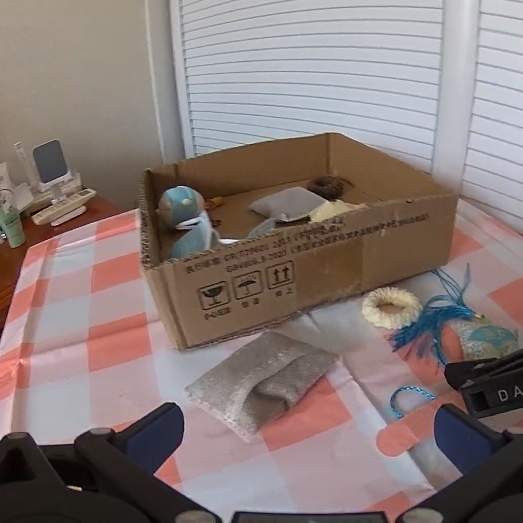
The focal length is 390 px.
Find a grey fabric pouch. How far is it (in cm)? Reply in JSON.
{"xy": [262, 382], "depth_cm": 23.2}
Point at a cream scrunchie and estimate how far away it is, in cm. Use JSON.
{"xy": [391, 307], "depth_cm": 30.9}
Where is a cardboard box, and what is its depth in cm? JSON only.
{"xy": [314, 268], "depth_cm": 28.1}
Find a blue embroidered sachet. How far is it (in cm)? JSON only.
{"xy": [487, 341], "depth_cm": 25.1}
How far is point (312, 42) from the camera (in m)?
0.572
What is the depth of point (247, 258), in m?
0.251
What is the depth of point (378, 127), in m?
0.593
